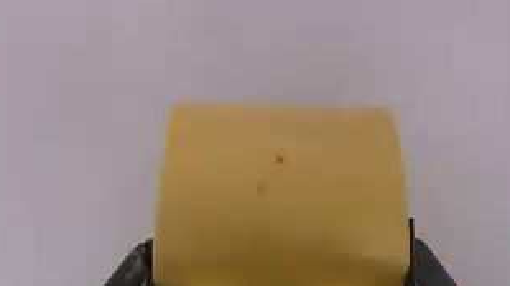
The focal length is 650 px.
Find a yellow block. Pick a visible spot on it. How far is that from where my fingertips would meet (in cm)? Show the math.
Where the fingertips would meet: at (260, 281), depth ≈ 9.5 cm
Yellow block: at (282, 247), depth ≈ 8.1 cm
Ahead = object depth - fingertip depth = 8.1 - 9.5 = -1.4 cm
Right of the fingertips ≈ 0.3 cm
Down from the fingertips ≈ -0.9 cm
Straight-line distance = √(ahead² + right² + down²) = √((-1.4)² + 0.3² + (-0.9)²) = 1.7 cm
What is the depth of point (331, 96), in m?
0.185
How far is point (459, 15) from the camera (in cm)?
18.2
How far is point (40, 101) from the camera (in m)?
0.193
